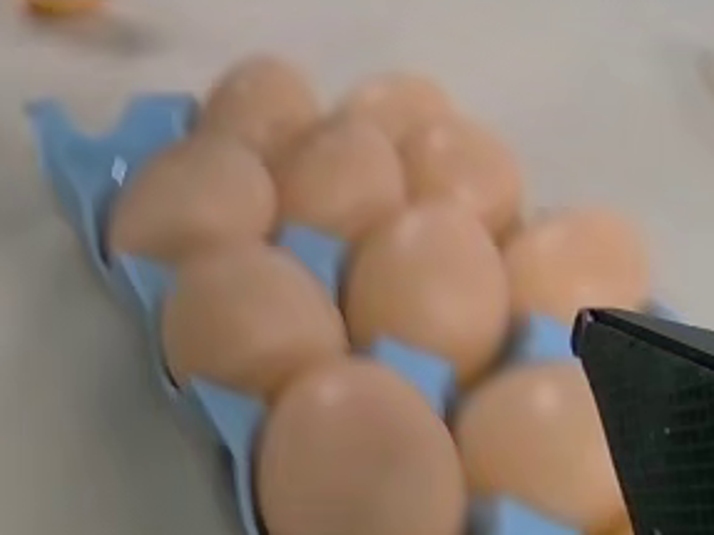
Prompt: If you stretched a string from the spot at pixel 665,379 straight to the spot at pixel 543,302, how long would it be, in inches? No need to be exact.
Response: 7 inches.

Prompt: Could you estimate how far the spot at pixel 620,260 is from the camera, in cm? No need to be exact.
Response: 29 centimeters.

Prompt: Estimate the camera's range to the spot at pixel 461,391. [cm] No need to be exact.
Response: 25 centimeters.

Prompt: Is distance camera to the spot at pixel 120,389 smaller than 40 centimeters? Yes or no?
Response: Yes.

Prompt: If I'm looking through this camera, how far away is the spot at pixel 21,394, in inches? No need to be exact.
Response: 9 inches.

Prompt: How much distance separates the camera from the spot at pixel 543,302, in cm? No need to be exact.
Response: 28 centimeters.

